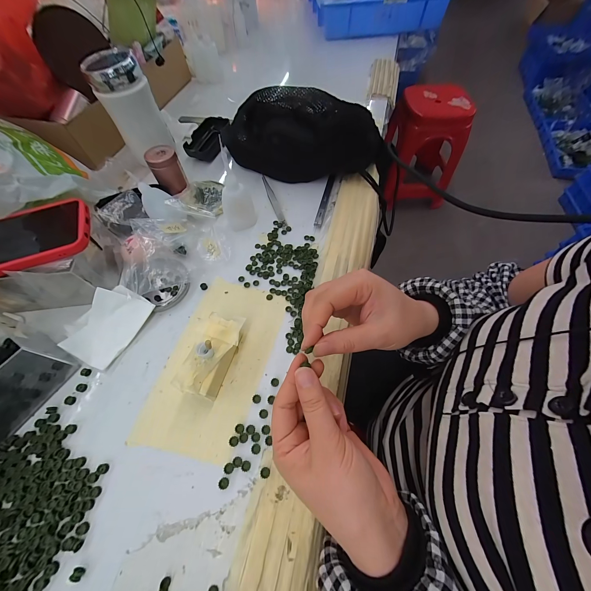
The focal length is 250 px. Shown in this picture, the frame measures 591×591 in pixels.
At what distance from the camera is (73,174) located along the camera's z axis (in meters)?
0.349

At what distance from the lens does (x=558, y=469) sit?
0.133 meters

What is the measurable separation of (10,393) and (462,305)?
44.9cm

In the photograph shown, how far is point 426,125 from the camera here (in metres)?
1.140

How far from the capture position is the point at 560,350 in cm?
16.4

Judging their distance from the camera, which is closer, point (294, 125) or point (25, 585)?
point (25, 585)

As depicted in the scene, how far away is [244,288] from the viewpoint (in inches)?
13.00

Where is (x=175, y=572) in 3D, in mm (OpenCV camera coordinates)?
(-98, 227, 204)

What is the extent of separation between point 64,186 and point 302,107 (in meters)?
0.353

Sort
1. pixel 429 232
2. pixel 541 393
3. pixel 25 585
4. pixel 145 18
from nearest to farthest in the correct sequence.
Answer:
pixel 541 393 < pixel 25 585 < pixel 145 18 < pixel 429 232

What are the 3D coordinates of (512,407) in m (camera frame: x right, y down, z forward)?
(0.144, 0.074, 0.165)

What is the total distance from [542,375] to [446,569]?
134 mm

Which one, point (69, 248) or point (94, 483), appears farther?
point (69, 248)

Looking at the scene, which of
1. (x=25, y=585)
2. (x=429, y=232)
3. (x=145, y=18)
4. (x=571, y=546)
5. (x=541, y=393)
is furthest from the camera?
(x=429, y=232)

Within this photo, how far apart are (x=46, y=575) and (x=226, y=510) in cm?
14.5

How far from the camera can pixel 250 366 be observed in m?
0.281

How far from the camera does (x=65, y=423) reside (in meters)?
0.255

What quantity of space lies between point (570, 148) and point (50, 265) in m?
2.640

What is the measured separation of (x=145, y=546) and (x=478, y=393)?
11.85 inches

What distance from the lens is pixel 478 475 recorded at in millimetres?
155

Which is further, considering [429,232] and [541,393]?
[429,232]

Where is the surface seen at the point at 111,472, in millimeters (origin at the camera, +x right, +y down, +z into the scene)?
(-175, 168, 237)

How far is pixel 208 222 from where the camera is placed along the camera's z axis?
1.252 feet
